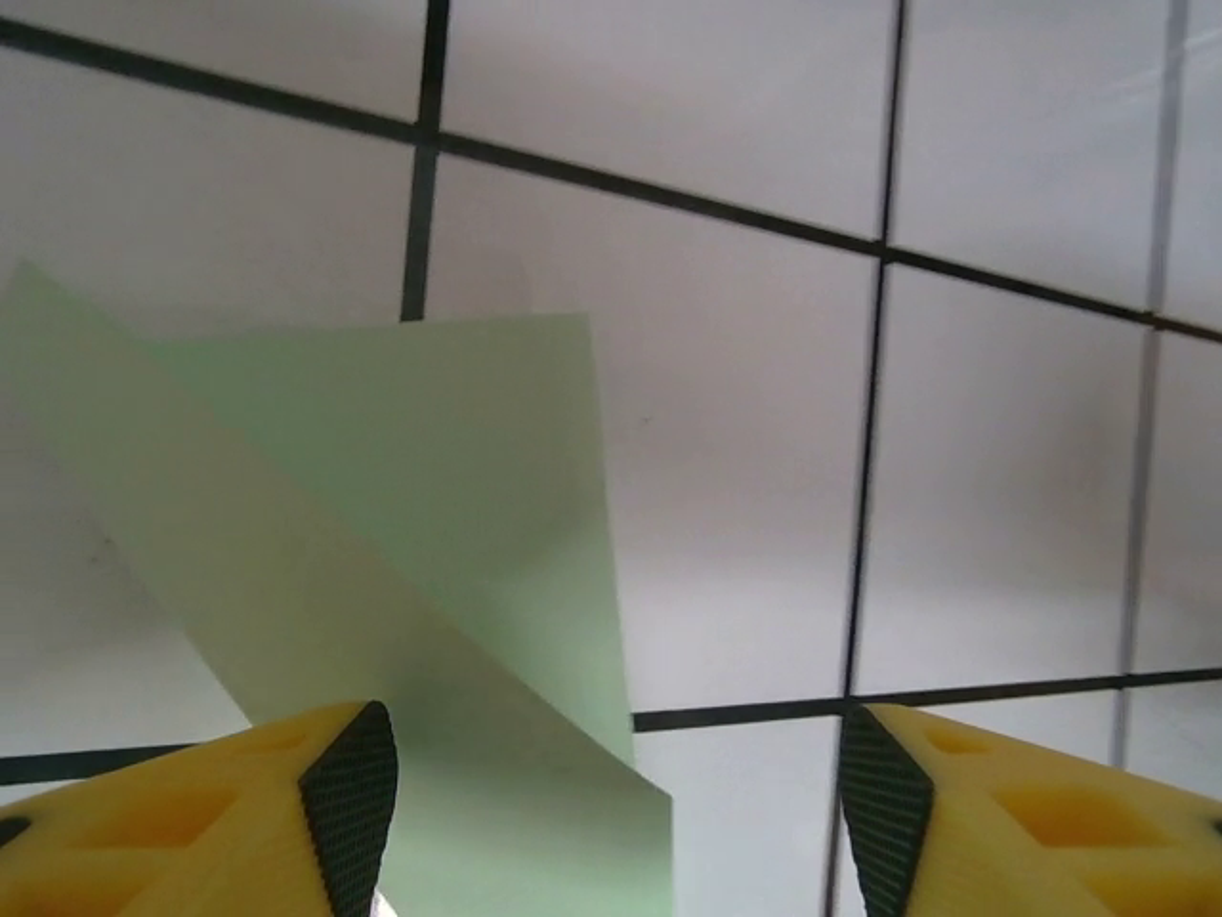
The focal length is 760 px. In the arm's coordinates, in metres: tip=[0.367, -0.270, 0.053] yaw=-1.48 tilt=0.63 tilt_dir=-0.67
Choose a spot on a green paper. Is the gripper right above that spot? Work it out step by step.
Green paper: at (363, 514)
Where the gripper would land: (506, 654)
Error right in the picture: about -0.024 m
Error up in the picture: about 0.025 m
Picture right, in the arm's axes = (cos(yaw), sin(yaw)) = (cos(-1.48), sin(-1.48)) = (0.091, -0.996)
Picture up, in the arm's axes = (-sin(yaw), cos(yaw)) = (0.996, 0.091)
Move = error right * picture right + error up * picture up = -0.024 * (0.091, -0.996) + 0.025 * (0.996, 0.091) = (0.023, 0.026) m
New position = tip + move = (0.367, -0.270) + (0.023, 0.026) = (0.390, -0.244) m
Distance to move = sqrt(0.023^2 + 0.026^2) = 0.035 m
Lined up (within 0.02 m)? 0.035 >= 0.02, so no
